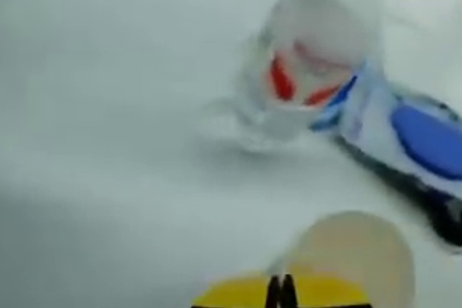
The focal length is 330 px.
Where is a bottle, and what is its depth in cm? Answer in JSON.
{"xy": [322, 31], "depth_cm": 15.0}
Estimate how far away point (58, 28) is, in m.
0.23
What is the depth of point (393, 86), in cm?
32.8
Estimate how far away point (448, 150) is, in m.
0.29
